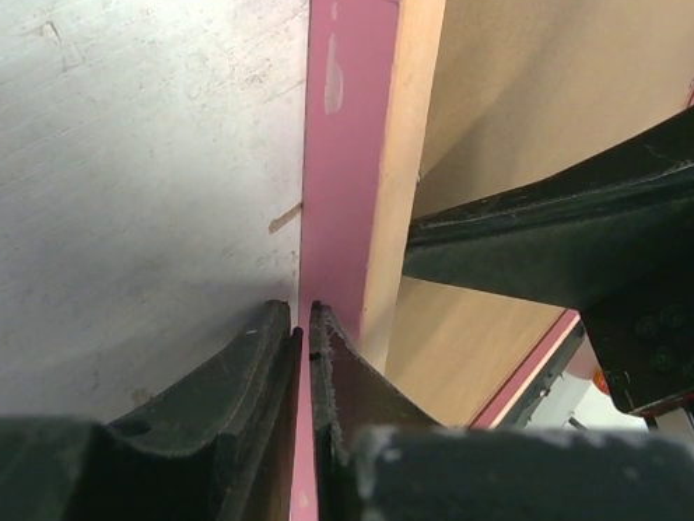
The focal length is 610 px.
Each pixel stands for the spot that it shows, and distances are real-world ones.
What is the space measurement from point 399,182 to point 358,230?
1.3cm

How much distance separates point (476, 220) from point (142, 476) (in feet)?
0.391

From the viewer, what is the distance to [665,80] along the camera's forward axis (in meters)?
0.363

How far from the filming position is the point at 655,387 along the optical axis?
0.563 feet

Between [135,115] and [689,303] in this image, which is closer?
[135,115]

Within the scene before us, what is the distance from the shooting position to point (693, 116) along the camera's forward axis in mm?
152

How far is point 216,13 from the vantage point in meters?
0.095

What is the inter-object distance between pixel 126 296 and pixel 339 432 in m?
0.055

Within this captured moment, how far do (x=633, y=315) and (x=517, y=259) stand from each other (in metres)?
0.047

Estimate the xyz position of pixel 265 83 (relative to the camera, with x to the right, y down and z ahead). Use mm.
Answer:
(-15, -33, 111)

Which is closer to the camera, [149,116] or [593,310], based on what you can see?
[149,116]

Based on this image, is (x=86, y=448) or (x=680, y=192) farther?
(x=680, y=192)

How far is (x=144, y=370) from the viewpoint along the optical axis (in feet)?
0.397

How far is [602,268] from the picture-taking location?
172 millimetres

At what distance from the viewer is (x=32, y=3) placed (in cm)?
7.2

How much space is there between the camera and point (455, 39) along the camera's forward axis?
153 millimetres

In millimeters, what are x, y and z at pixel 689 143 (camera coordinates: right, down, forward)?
(83, -28, 148)

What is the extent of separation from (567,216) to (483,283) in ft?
0.100

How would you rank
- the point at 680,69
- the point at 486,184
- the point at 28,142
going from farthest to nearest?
the point at 680,69 → the point at 486,184 → the point at 28,142

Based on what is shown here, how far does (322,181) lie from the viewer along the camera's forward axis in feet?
0.429

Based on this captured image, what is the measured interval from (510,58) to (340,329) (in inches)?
4.31

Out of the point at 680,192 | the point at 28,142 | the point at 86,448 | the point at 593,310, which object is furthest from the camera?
the point at 593,310

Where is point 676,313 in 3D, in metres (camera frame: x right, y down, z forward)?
(0.091, 0.014, 0.171)
